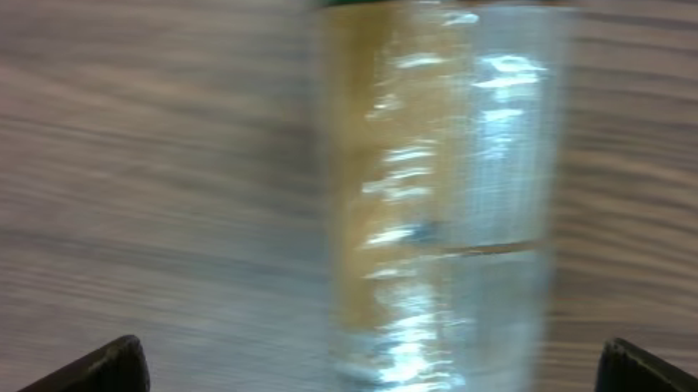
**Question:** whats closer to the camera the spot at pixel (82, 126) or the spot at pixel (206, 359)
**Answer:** The spot at pixel (82, 126) is nearer the lens.

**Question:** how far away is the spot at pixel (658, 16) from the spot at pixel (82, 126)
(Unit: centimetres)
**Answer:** About 22.4 cm.

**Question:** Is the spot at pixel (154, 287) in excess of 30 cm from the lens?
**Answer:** No

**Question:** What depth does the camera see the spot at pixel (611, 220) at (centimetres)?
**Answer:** Around 18.8 cm.

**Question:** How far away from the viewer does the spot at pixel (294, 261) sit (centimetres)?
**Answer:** 20.2 cm, roughly.

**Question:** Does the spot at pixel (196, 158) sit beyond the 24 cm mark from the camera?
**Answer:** No

